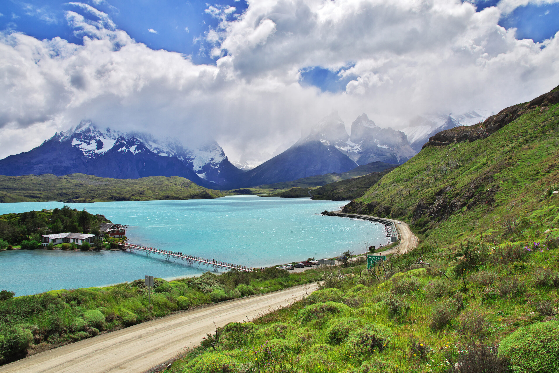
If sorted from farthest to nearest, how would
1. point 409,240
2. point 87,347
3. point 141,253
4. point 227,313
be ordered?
point 141,253
point 409,240
point 227,313
point 87,347

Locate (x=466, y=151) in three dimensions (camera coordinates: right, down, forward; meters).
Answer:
(53.49, -9.99, 74.06)

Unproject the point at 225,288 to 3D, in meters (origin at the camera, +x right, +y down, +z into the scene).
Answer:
(-5.00, 9.50, 24.03)

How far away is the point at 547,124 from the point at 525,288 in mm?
64118

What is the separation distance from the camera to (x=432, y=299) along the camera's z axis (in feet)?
31.7

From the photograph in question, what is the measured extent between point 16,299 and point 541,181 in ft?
154

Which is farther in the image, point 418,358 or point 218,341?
point 218,341

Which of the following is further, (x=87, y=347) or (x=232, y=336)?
(x=87, y=347)

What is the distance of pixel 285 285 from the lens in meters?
27.7

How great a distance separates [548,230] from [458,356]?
37.3ft

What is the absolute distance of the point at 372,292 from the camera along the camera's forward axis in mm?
13852

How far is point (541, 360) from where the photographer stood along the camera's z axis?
13.8ft

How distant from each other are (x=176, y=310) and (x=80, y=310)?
19.5 feet

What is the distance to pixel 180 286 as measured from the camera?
23.1 m

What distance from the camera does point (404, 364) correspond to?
592 cm

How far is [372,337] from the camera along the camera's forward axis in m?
7.32

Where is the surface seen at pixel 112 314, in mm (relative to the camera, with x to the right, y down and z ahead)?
(-10833, 8307, 16781)

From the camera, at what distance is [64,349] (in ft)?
43.4

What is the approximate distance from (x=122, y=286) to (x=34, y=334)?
31.0 feet

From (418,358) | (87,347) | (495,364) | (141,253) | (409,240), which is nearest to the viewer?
(495,364)

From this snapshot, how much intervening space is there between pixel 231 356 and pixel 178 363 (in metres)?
3.60

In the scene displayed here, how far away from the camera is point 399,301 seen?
381 inches

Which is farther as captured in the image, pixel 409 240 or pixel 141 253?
pixel 141 253
